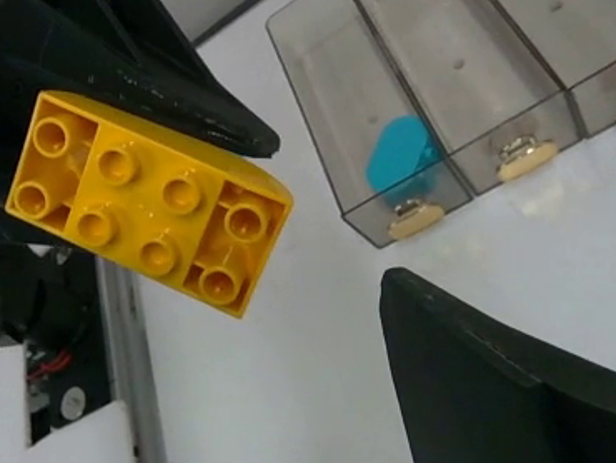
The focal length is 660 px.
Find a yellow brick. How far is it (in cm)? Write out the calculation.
Pixel: (160, 202)
Edges: (26, 141), (270, 251)
Size in pixels = sqrt((270 - 26)^2 + (251 - 141)^2) = 268 px
True size ≈ 6.3 cm
Distance = focal length * true size / size in pixels = 660 * 6.3 / 268 = 15.5 cm
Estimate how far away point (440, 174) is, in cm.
43.9
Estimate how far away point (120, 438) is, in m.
0.566
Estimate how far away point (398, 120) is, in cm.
49.7
